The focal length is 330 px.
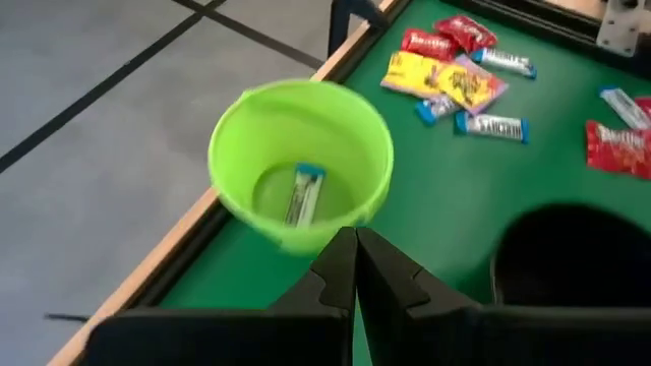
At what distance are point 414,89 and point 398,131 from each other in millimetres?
70

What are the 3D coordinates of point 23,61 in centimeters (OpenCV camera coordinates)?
(-152.0, -62.2, 163.5)

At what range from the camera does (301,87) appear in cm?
29.9

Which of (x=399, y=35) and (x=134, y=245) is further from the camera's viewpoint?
(x=134, y=245)

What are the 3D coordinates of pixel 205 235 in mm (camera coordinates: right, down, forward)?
(-123, 50, 333)

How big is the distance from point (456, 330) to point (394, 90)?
0.441 metres

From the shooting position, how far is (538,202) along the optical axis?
37.5 centimetres

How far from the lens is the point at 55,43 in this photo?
1.703 meters

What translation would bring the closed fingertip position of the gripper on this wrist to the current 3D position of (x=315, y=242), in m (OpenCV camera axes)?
(-0.020, 0.027, 0.157)

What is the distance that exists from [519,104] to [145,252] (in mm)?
1227

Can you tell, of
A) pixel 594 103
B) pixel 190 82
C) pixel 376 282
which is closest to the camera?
pixel 376 282

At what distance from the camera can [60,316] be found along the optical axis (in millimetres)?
1072

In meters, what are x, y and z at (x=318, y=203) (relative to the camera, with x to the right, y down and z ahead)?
(-0.010, 0.020, 0.361)

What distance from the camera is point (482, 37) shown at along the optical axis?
0.496 m

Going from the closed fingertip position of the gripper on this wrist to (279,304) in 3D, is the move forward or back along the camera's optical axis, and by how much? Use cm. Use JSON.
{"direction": "back", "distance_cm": 5.0}

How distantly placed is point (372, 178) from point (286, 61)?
153.1cm

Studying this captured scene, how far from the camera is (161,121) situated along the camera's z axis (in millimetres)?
1472

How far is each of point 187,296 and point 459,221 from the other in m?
0.291

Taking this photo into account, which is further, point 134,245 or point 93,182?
point 93,182

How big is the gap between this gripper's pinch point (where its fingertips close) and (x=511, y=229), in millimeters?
177

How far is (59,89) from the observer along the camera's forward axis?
5.082 feet

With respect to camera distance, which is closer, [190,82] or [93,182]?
[93,182]

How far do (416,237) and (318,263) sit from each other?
29.4 centimetres

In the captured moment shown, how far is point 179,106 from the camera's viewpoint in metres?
1.518

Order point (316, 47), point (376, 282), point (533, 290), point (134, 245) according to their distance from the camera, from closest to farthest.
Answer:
1. point (376, 282)
2. point (533, 290)
3. point (134, 245)
4. point (316, 47)

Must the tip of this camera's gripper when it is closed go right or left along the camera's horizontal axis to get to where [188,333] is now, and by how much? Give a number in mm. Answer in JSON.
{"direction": "left", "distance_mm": 25}

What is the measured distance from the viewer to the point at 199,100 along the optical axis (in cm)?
153.8
